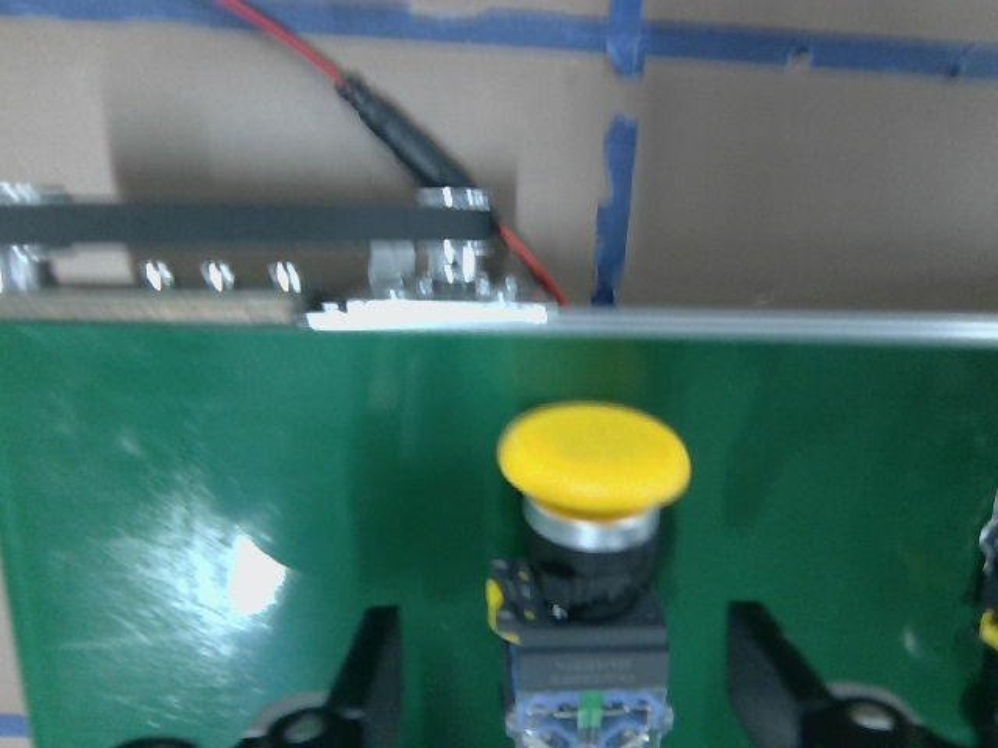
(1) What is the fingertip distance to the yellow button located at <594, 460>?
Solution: The gap is 4.0 centimetres.
